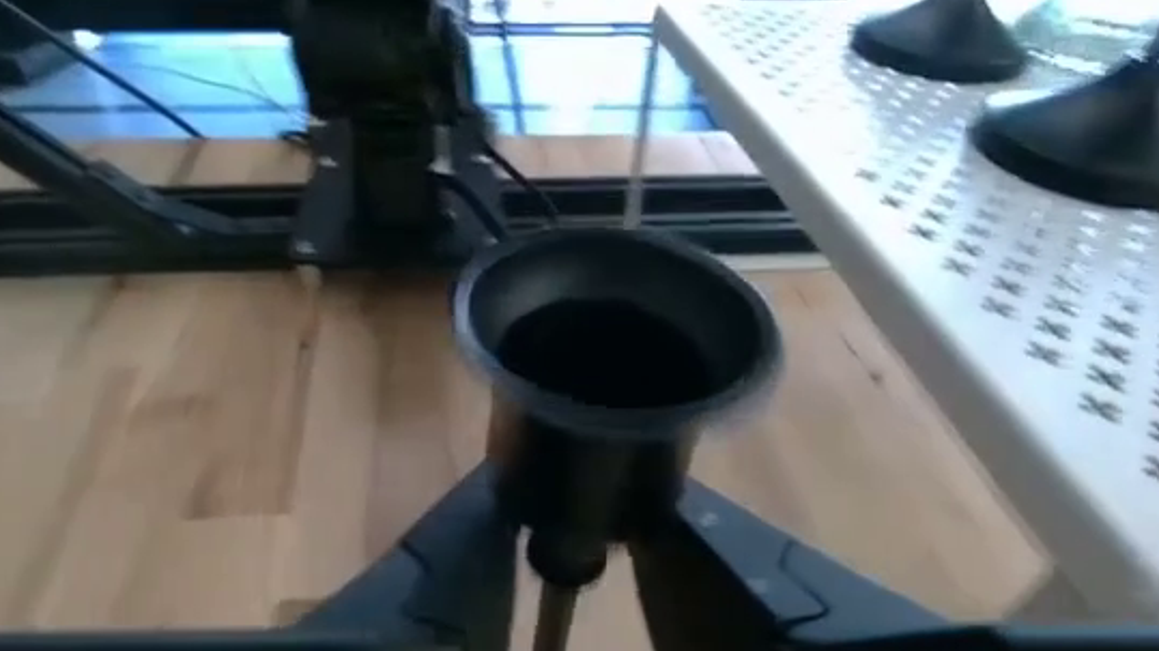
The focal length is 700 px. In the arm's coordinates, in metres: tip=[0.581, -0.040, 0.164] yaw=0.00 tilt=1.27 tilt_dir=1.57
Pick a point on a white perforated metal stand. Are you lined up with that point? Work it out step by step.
White perforated metal stand: pixel (1022, 284)
Spot straight below the gripper: (585, 478)
Offset right in the picture ≈ 0.107 m
Offset up in the picture ≈ 0.063 m
Picture right, in the arm's axes = (cos(yaw), sin(yaw)) = (cos(0.00), sin(0.00)) = (1.000, 0.000)
Picture up, in the arm's axes = (-sin(yaw), cos(yaw)) = (0.000, 1.000)
Move = offset right × picture right + offset up × picture up = 0.107 × (1.000, 0.000) + 0.063 × (0.000, 1.000) = (0.107, 0.063) m
New position = tip + move = (0.581, -0.040) + (0.107, 0.063) = (0.688, 0.023) m
Distance to move = √(0.107² + 0.063²) = 0.124 m
Lined up (within 0.02 m)? 0.124 ≥ 0.02, so no
